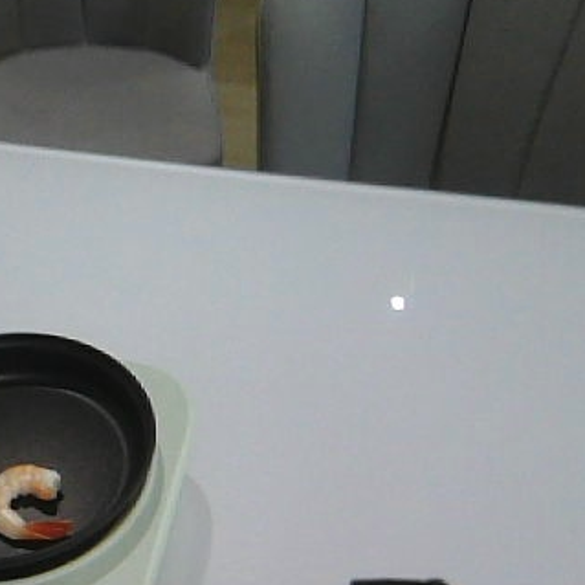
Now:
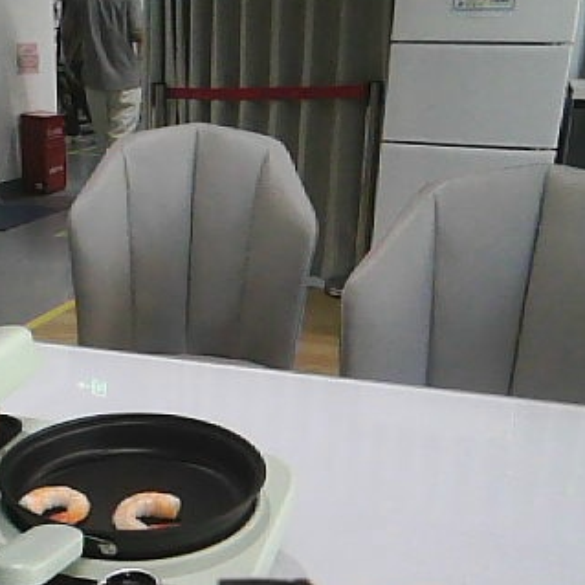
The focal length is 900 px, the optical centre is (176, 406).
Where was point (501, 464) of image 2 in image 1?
[425, 304]
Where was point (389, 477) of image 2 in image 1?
[302, 339]
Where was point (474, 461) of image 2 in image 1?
[396, 302]
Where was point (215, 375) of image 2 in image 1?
[107, 176]
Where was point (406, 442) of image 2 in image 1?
[322, 277]
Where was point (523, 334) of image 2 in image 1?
[465, 41]
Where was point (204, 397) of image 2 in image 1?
[95, 216]
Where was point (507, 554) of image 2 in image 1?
[423, 450]
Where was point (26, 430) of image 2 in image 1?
out of view
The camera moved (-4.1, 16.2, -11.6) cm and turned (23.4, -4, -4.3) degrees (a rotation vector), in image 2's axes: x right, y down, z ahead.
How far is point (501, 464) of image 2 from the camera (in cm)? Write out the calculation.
In image 1: (425, 304)
Lens distortion: small
Corrected for the turn = (425, 304) rotated by (-23.4, 4, 4.3) degrees = (500, 705)
Parallax in y = 705 − 464 = 241 px
Pixels from centre = 705 − 406 = 299 px
Depth = (focal length × move down − pixels from centre × move ahead) ÷ parallax = (900 × 16.2 − 299 × (-11.6)) ÷ 241 = (14580 − (-3468.4)) ÷ 241 = 18048.4 ÷ 241 = 74.9 cm
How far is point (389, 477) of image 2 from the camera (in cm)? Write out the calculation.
In image 1: (302, 339)
Lens distortion: small
Corrected for the turn = (302, 339) rotated by (-23.4, 4, 4.3) degrees = (367, 733)
Parallax in y = 733 − 477 = 256 px
Pixels from centre = 733 − 406 = 327 px
Depth = (focal length × move down − pixels from centre × move ahead) ÷ parallax = (900 × 16.2 − 327 × (-11.6)) ÷ 256 = (14580 − (-3793.2)) ÷ 256 = 18373.2 ÷ 256 = 71.8 cm
